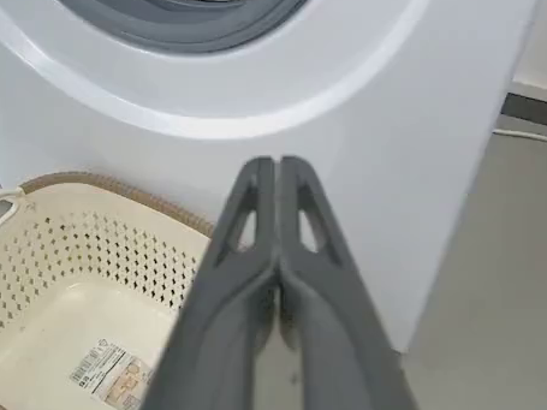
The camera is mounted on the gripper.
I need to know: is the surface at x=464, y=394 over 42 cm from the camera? Yep.
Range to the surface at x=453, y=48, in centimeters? 39.5 cm.
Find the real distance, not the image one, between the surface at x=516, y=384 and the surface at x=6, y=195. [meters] 0.578 m.
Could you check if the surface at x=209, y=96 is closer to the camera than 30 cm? Nope.
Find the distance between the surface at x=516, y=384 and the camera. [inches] 26.3 in.
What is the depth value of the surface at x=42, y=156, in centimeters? 66.7 cm.
